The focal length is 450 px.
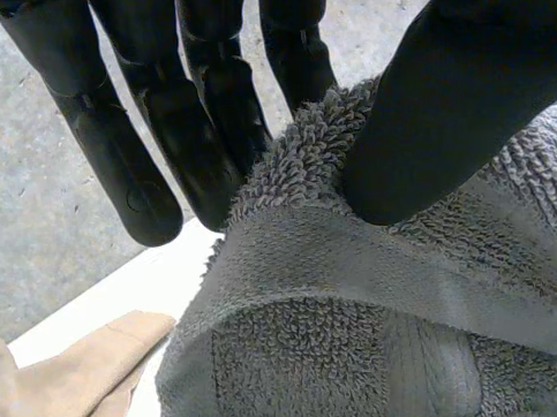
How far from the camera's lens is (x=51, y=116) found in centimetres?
56.3

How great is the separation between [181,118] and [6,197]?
0.522 meters

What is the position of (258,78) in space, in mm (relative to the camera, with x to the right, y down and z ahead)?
(-29, -193, 684)

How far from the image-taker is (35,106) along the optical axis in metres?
0.554

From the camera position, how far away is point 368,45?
0.768 m

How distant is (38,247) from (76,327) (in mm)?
138

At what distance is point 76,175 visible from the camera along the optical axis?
585mm

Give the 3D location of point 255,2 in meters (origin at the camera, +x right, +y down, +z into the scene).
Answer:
(-0.033, -0.296, 0.664)

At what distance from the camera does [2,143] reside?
1.779 feet

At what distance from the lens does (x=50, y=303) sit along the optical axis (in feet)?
1.925

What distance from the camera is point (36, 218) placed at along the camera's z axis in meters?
0.569

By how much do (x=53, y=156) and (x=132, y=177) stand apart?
51.5 centimetres

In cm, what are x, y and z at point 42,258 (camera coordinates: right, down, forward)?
(-30.5, 6.5, 57.7)

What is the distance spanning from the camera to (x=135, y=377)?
0.338 m

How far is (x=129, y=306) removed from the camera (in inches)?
18.71

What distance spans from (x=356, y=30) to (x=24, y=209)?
566 millimetres

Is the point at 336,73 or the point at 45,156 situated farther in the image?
the point at 336,73

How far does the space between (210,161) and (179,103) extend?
1.8cm

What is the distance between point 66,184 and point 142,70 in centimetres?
51.0
